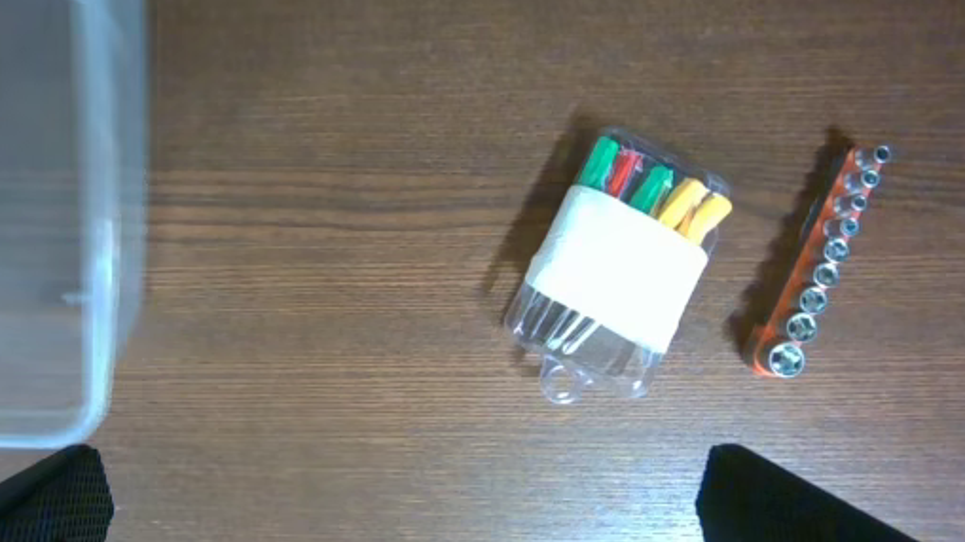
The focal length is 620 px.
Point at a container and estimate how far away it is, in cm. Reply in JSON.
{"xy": [630, 243], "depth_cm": 27.7}
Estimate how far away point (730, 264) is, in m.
0.30
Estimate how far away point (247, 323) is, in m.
0.31
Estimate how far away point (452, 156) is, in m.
0.31
